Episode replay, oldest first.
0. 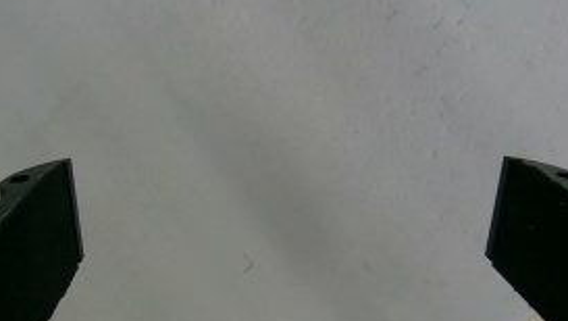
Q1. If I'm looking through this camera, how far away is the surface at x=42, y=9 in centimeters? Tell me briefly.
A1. Roughly 19.3 cm from the viewpoint.

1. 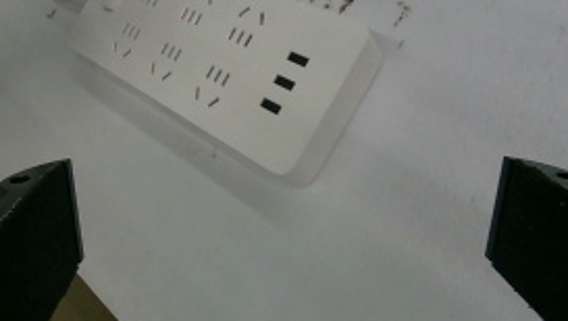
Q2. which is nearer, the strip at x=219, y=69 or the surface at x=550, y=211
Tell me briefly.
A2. The surface at x=550, y=211 is nearer the lens.

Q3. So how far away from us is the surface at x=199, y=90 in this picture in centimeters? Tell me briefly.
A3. Close to 25.6 cm.

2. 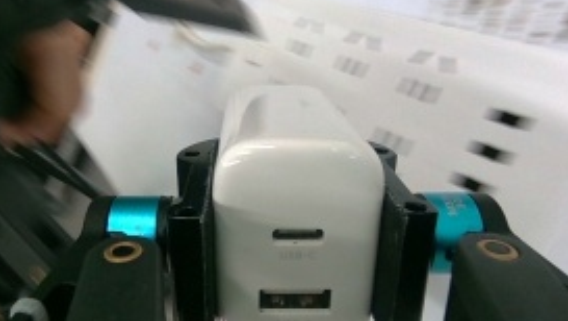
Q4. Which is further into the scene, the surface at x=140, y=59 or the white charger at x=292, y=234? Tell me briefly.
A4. The surface at x=140, y=59 is the more distant one.

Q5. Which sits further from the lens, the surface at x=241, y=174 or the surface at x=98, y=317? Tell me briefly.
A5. Looks like the surface at x=241, y=174.

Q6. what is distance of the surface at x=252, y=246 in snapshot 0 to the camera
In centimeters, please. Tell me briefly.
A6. I'd estimate 20.4 cm.

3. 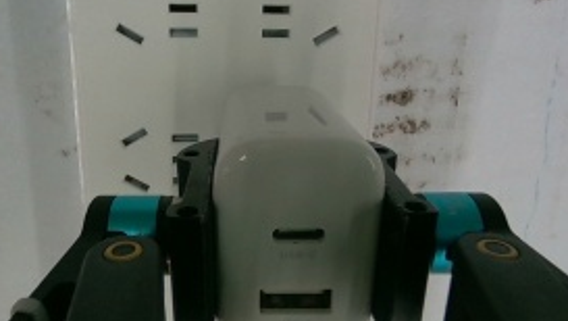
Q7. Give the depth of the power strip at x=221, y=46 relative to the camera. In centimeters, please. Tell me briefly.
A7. Roughly 12.2 cm from the viewpoint.

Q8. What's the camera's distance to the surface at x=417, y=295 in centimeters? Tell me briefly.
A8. 8.4 cm from the camera.

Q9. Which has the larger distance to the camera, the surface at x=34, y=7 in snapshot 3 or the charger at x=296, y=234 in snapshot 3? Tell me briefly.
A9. The surface at x=34, y=7 in snapshot 3 is farther.

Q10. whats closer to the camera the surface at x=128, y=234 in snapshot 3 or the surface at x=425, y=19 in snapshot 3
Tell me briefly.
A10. The surface at x=128, y=234 in snapshot 3 is the nearer one.

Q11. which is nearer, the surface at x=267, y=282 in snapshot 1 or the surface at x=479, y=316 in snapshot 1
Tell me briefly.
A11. the surface at x=479, y=316 in snapshot 1

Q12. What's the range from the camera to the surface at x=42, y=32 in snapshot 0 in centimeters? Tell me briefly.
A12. 19.4 cm or so.

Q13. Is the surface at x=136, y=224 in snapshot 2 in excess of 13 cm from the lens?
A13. no

